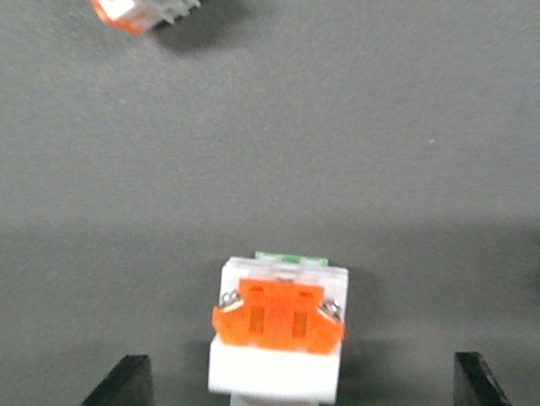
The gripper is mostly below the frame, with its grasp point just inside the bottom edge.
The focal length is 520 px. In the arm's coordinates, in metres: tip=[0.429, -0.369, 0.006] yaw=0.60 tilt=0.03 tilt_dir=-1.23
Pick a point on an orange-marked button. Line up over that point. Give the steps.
Orange-marked button: at (278, 359)
Where the gripper would land: (304, 388)
Offset right in the picture ≈ -0.006 m
Offset up in the picture ≈ 0.018 m
Picture right, in the arm's axes = (cos(yaw), sin(yaw)) = (cos(0.60), sin(0.60)) = (0.825, 0.565)
Picture up, in the arm's axes = (-sin(yaw), cos(yaw)) = (-0.565, 0.825)
Move = offset right · picture right + offset up · picture up = -0.006 · (0.825, 0.565) + 0.018 · (-0.565, 0.825) = (-0.015, 0.011) m
Goal = tip + move = (0.429, -0.369) + (-0.015, 0.011) = (0.414, -0.358) m
Distance to move = √((-0.015)² + 0.011²) = 0.019 m
Already lined up (within 0.02 m)? 0.019 < 0.02, so yes
